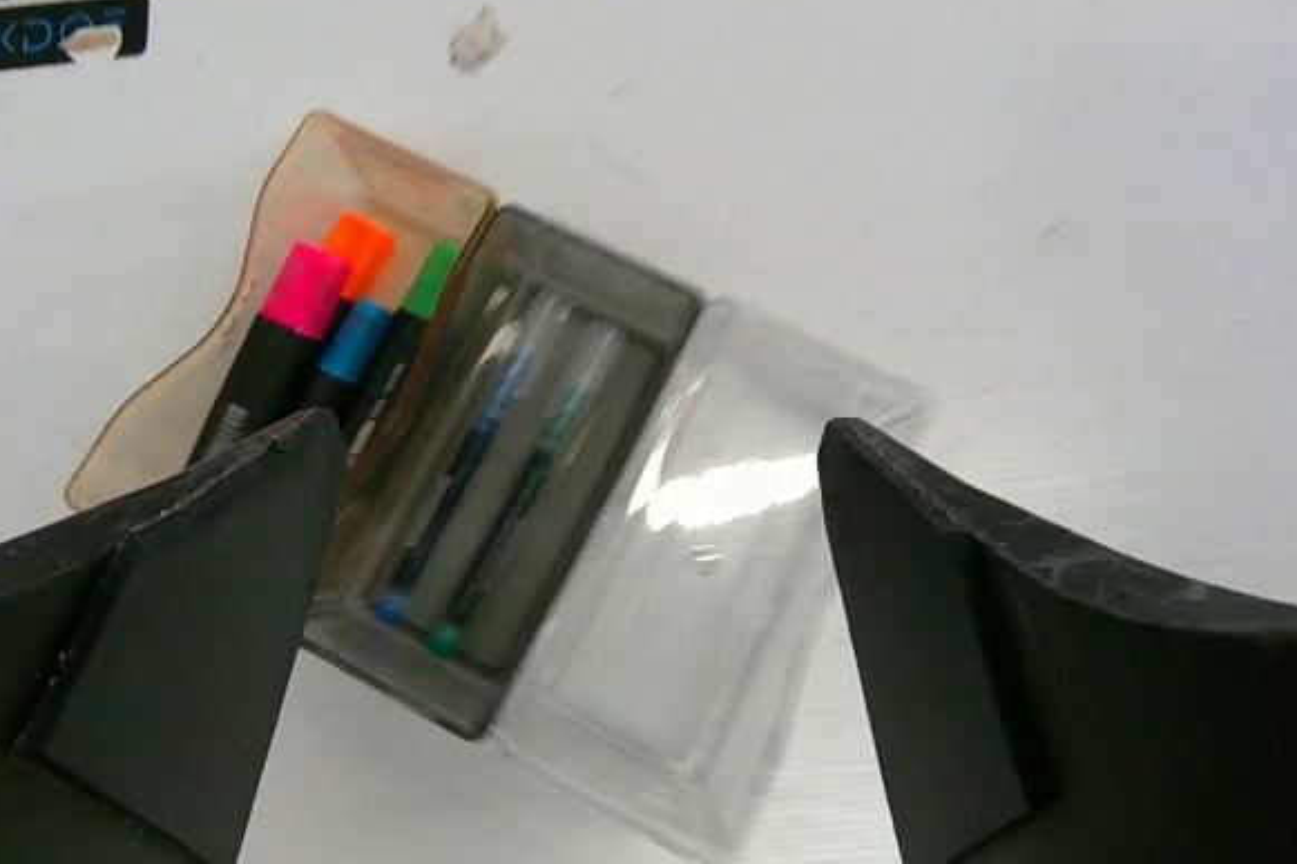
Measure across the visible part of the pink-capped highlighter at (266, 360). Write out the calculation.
Actual size ≈ 2.7 cm
Endpoints: (241, 349), (306, 379)
Size in pixels = sqrt((306 - 241)^2 + (379 - 349)^2) = 72 px
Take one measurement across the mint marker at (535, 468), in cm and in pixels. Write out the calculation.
Actual size ≈ 14.2 cm
Endpoints: (442, 654), (608, 326)
Size in pixels = sqrt((608 - 442)^2 + (654 - 326)^2) = 368 px
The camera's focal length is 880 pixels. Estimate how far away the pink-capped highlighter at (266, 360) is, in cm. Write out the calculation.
Depth = focal length * actual size / size in pixels = 880 * 2.7 / 72 = 33.0 cm
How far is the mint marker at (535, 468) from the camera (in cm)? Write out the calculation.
Depth = focal length * actual size / size in pixels = 880 * 14.2 / 368 = 34.0 cm
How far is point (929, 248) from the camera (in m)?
0.370
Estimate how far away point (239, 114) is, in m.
0.393
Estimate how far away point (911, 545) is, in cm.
10.6
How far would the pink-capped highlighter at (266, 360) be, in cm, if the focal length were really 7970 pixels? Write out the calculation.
Depth = focal length * actual size / size in pixels = 7970 * 2.7 / 72 = 298.9 cm
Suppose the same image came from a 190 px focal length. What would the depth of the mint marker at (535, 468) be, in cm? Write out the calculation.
Depth = focal length * actual size / size in pixels = 190 * 14.2 / 368 = 7.3 cm
